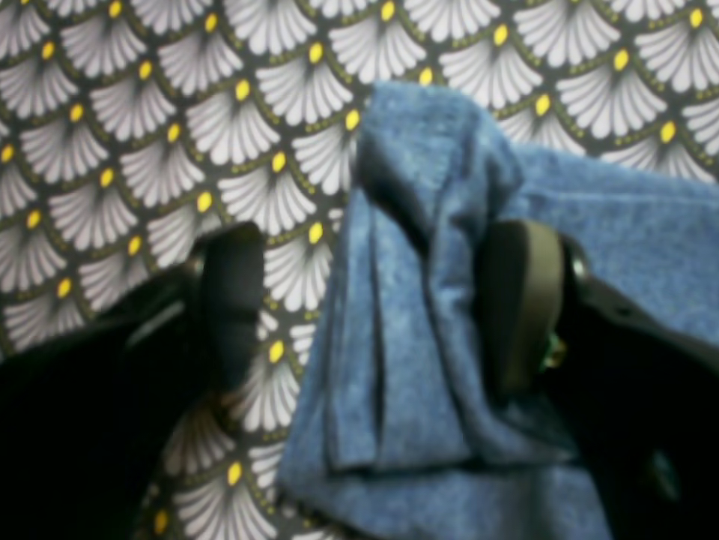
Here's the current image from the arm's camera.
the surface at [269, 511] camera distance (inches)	5.0
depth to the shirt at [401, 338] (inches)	4.0
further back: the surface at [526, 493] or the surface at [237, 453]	surface at [237, 453]
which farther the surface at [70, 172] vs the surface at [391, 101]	surface at [70, 172]
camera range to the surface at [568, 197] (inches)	4.3
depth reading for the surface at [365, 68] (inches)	5.5
